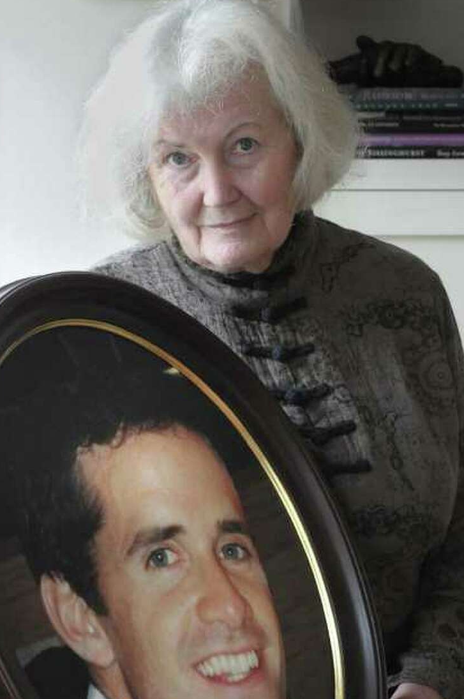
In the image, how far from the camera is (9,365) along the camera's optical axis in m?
1.12

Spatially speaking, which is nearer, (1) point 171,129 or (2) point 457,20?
(1) point 171,129

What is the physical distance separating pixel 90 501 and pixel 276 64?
0.62m

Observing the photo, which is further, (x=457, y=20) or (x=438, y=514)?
(x=457, y=20)

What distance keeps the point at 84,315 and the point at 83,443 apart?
5.6 inches

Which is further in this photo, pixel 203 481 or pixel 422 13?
pixel 422 13

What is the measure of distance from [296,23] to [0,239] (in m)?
0.72

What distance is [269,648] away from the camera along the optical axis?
1190 millimetres

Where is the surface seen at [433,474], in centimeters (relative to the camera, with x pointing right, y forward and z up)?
(24, 150, -15)

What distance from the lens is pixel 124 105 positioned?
1.53 m

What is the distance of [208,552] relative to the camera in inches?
46.7

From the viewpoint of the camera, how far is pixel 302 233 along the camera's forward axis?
5.22 ft

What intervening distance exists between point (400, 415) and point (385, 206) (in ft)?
3.43

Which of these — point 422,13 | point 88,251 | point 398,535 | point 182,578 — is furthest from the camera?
point 422,13

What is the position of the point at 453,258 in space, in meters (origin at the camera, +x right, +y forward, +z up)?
(0.44, 2.53, 0.18)

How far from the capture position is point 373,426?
1.50 meters

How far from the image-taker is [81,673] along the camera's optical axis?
104cm

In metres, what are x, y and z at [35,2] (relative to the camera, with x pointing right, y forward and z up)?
(-0.37, 2.39, 0.65)

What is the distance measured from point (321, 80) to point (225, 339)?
0.35m

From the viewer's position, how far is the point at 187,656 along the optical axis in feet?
3.65

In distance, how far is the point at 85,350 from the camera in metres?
1.20

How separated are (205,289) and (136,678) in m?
0.58

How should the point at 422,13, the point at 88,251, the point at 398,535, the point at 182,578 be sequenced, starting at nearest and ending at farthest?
the point at 182,578 → the point at 398,535 → the point at 88,251 → the point at 422,13
